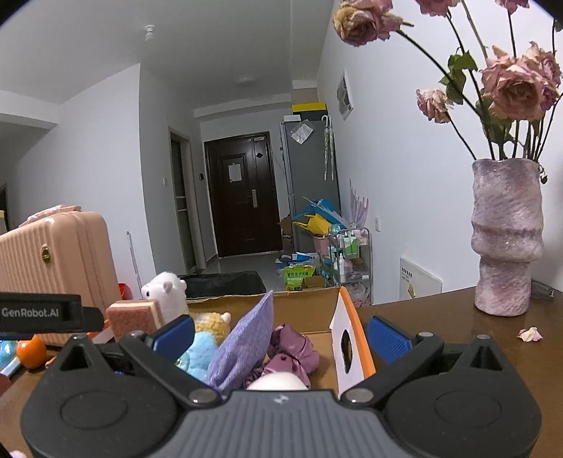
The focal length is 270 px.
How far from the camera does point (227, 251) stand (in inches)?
187.78

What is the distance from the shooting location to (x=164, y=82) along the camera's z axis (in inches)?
114.79

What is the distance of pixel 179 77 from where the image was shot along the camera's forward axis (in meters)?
2.893

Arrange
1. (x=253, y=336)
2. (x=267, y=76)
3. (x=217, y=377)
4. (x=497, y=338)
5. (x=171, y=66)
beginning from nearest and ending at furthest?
(x=217, y=377) → (x=253, y=336) → (x=497, y=338) → (x=171, y=66) → (x=267, y=76)

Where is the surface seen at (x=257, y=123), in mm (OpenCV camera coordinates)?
(-420, -1861, 4452)

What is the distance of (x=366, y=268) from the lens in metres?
1.862

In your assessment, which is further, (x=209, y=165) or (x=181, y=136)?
(x=209, y=165)

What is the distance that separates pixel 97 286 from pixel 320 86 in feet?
10.777

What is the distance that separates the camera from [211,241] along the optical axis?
4605 millimetres

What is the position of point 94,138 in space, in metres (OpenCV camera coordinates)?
(-2.075, -1.074, 2.329)

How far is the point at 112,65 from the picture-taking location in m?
2.064

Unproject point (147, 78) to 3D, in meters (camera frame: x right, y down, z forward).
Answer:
(-1.533, -1.786, 2.441)

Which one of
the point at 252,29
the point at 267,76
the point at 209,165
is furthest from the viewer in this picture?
the point at 209,165

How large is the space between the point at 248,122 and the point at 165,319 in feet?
15.175

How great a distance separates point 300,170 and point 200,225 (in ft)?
6.418

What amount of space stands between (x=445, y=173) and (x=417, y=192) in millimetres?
256

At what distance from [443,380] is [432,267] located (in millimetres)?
1080

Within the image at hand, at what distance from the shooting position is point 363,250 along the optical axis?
1.820 meters

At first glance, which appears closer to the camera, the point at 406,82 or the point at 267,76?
the point at 406,82

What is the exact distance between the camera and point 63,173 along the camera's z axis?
2.369 metres

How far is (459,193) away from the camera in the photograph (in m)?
0.734

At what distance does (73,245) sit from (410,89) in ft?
3.999

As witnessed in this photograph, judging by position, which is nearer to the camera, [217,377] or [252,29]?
[217,377]
